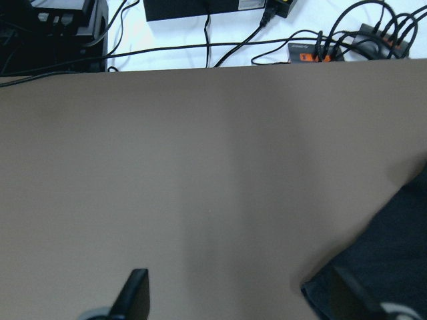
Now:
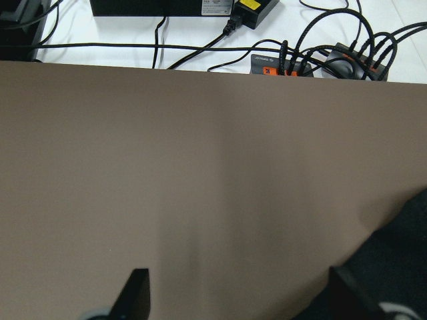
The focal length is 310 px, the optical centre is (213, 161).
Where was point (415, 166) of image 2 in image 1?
out of view
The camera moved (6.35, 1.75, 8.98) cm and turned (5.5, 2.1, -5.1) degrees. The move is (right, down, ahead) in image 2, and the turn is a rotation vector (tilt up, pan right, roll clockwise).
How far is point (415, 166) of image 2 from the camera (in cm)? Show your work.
In image 1: out of view, so can't triangulate
Depth by eye ≈ 32.5 cm
